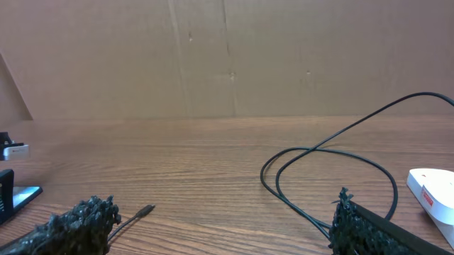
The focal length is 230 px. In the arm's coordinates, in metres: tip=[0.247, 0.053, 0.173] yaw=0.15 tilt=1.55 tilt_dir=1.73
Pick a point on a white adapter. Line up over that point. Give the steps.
White adapter: at (437, 188)
Going straight down, the gripper lands: below the image
Error right in the image ≈ 0.231 m
Error up in the image ≈ 0.140 m
Image right, in the arm's axes = (cos(yaw), sin(yaw)) = (cos(0.15), sin(0.15)) = (0.989, 0.149)
Image up, in the arm's axes = (-sin(yaw), cos(yaw)) = (-0.149, 0.989)
Move = error right × image right + error up × image up = 0.231 × (0.989, 0.149) + 0.140 × (-0.149, 0.989) = (0.208, 0.173) m
New position = tip + move = (0.247, 0.053) + (0.208, 0.173) = (0.455, 0.226) m
Distance to move = √(0.208² + 0.173²) = 0.271 m
Lined up to begin with (within 0.02 m)? 0.271 ≥ 0.02, so no
